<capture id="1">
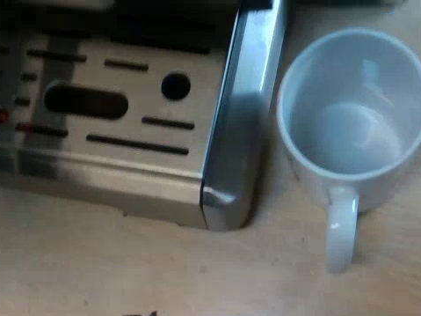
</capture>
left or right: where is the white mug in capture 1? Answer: Right.
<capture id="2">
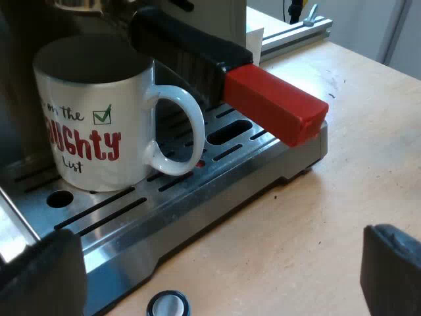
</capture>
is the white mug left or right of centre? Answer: Left.
